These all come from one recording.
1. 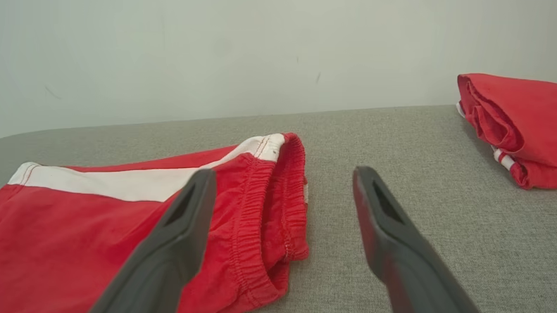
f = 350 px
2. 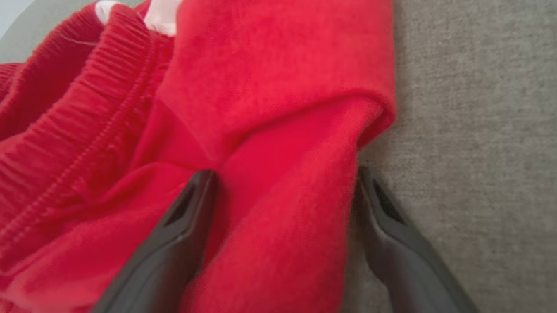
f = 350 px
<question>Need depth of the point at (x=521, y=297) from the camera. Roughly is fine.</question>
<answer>73 mm.</answer>
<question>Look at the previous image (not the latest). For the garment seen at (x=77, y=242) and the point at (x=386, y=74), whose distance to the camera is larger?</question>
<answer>The point at (x=386, y=74).</answer>
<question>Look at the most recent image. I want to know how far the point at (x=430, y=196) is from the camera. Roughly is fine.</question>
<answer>88 mm.</answer>
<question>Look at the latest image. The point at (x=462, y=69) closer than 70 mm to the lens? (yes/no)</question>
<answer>No.</answer>
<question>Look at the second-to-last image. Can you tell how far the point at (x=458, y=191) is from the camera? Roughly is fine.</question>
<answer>271 mm.</answer>
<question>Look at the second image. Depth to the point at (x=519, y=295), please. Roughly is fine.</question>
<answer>73 mm.</answer>
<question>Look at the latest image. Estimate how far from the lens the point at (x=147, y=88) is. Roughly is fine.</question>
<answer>132 mm.</answer>
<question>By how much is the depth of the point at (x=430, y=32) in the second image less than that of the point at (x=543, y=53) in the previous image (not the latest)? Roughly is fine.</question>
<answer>383 mm.</answer>
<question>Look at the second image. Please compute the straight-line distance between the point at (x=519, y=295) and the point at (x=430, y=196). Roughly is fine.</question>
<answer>28 mm.</answer>
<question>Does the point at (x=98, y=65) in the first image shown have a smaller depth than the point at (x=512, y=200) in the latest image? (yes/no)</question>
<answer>No.</answer>
